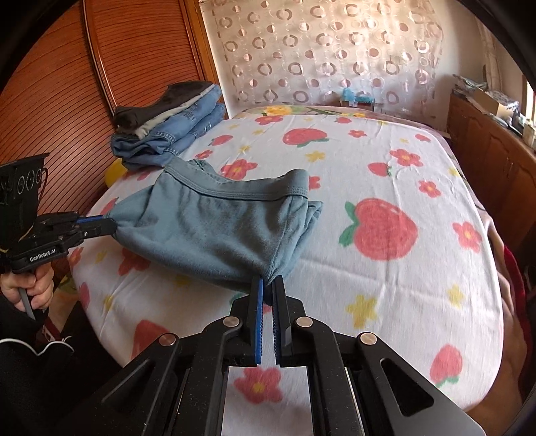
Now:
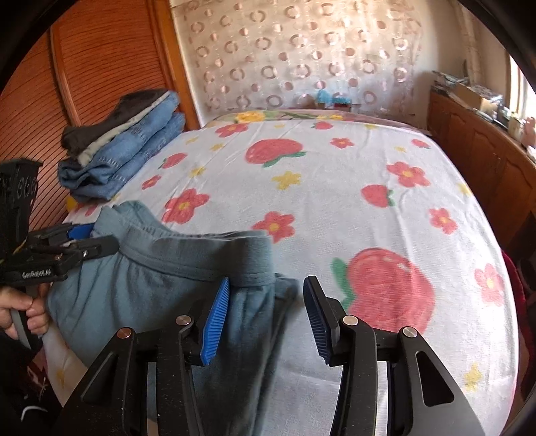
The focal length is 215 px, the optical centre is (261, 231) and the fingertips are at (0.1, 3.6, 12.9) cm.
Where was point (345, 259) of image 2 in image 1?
[354, 203]
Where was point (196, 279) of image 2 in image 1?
[259, 199]
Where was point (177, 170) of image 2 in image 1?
[226, 147]
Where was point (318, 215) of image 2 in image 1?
[336, 178]
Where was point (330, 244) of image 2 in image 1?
[344, 194]
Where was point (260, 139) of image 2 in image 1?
[293, 128]
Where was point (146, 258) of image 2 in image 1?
[215, 192]
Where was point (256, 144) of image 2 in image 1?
[290, 131]
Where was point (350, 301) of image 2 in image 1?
[356, 225]
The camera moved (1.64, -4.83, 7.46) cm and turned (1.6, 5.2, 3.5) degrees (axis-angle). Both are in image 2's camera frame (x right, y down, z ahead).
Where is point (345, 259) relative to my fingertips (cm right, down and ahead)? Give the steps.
In image 1: (354, 203)
Lens distortion: too large to triangulate
Depth ~ 14.1 cm
Right of the camera ~ 5.9 cm
Down from the camera ~ 1.9 cm
From the fingertips = (right, down, depth) - fingertips = (5.9, 1.9, 14.1) - (0.1, 3.6, 12.9) = (5.8, -1.7, 1.2) cm
Between the fingers? no
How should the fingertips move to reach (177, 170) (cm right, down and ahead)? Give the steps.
In image 1: (226, 147)
Lens distortion: too large to triangulate
Depth ~ 27.5 cm
Right of the camera ~ -11.7 cm
Down from the camera ~ -8.5 cm
From the fingertips = (right, down, depth) - fingertips = (-11.7, -8.5, 27.5) - (0.1, 3.6, 12.9) = (-11.8, -12.1, 14.6) cm
Between the fingers? no
